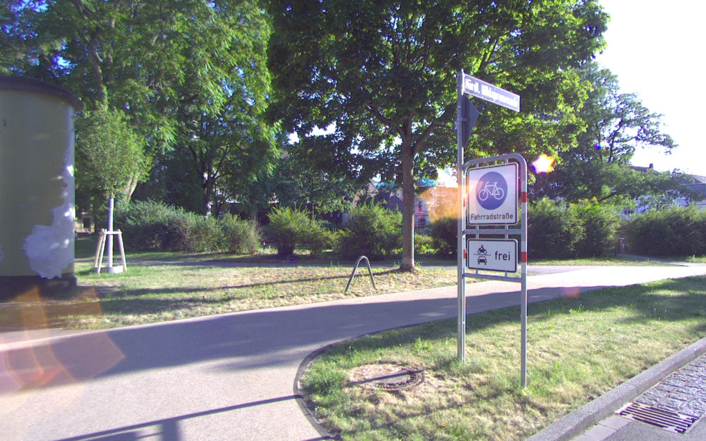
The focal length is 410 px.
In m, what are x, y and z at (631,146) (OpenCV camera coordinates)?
(36.31, -9.26, 53.55)

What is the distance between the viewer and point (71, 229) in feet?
29.7

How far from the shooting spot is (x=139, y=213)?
2202 cm

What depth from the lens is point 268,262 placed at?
50.7 feet

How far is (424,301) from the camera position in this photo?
744cm

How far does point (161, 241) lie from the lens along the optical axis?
2098cm

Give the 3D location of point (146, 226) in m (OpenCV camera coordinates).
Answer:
(-10.74, 0.33, 21.45)

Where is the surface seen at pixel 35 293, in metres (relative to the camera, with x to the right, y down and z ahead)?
(-6.28, 1.39, 8.14)

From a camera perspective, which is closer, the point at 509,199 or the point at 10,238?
the point at 509,199

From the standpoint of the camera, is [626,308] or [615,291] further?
[615,291]

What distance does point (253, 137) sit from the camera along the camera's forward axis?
103 feet

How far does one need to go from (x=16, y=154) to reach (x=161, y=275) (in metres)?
4.54

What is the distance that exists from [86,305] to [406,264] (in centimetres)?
784

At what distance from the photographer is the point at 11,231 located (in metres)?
8.05

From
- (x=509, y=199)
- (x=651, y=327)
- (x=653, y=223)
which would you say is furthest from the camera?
(x=653, y=223)

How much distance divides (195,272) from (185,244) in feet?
31.5

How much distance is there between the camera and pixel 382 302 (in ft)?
24.5

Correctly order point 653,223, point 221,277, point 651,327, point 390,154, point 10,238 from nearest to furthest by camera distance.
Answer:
1. point 651,327
2. point 10,238
3. point 221,277
4. point 390,154
5. point 653,223

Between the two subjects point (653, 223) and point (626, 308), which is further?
point (653, 223)

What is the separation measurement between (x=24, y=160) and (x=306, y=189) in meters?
46.4

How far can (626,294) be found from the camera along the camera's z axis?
8.61 m

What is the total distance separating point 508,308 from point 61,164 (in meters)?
9.31

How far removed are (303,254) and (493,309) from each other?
11.6 metres
